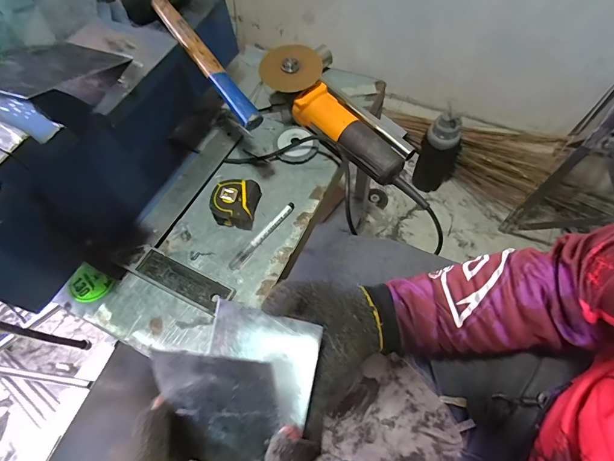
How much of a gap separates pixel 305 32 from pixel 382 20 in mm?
287

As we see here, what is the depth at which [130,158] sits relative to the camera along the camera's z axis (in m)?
0.508

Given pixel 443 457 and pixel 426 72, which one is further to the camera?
pixel 426 72

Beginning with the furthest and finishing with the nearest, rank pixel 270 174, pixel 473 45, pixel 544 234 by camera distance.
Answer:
pixel 473 45
pixel 544 234
pixel 270 174

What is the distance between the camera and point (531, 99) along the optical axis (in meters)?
1.247

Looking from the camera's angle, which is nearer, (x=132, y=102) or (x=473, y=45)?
(x=132, y=102)

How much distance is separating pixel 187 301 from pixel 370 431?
632 millimetres

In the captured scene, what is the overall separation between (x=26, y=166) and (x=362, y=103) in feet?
1.715

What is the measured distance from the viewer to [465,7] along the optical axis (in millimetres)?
1219

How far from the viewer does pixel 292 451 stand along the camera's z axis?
0.771 feet

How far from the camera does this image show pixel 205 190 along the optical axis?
0.594m

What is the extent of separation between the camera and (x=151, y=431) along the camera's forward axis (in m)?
0.231

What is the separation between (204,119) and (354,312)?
0.484m

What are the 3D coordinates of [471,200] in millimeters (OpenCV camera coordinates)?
(525, -95, 1163)

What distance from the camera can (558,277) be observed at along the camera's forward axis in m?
0.339

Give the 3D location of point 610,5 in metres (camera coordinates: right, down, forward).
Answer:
(0.760, -0.564, 0.911)

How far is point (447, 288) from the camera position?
373 millimetres

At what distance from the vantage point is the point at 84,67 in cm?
41.9

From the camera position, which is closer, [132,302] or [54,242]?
[54,242]

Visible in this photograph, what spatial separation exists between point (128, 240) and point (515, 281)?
51.3cm

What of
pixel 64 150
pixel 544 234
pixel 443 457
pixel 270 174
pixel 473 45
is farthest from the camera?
pixel 473 45

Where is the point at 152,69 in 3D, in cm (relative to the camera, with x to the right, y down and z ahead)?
(-20.0, -20.8, 47.1)

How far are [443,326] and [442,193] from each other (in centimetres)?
89.9
